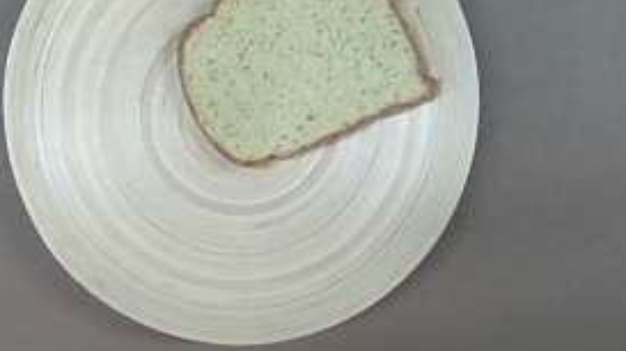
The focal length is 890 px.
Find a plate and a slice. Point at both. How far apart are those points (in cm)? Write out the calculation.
Plate: at (198, 244), depth ≈ 60.8 cm
Slice: at (306, 53), depth ≈ 55.8 cm
Difference in the image plane ≈ 13.5 cm
Depth difference = 60.8 - 55.8 = 5.0 cm
Distance = √(difference in the image plane² + depth difference²) = √(13.5² + 5.0²) = 14.4 cm
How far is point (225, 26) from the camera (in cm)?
56.3
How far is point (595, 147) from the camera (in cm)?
60.3
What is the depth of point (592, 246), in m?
0.61
